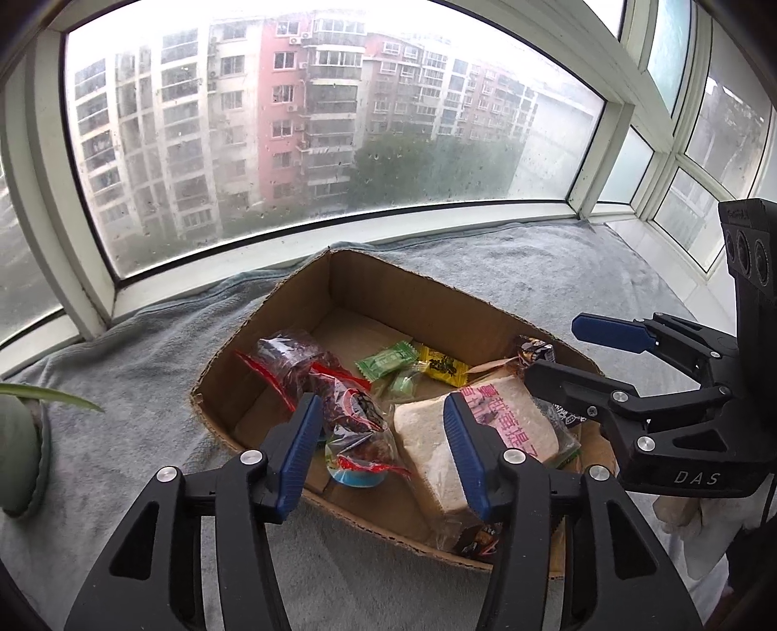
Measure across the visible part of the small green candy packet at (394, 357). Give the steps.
Real size ≈ 4.7 cm
Edge pixels: (362, 373), (414, 348)
Size in pixels = √((414 − 362)² + (373 − 348)²) = 58 px
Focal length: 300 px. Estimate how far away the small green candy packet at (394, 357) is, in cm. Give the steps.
Depth = focal length × real size ÷ size in pixels = 300 × 4.7 ÷ 58 = 24.3 cm
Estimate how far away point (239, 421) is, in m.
0.186
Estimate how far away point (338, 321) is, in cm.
26.0
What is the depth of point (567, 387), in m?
0.103
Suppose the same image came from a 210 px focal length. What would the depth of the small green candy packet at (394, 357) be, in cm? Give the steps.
Depth = focal length × real size ÷ size in pixels = 210 × 4.7 ÷ 58 = 17.0 cm
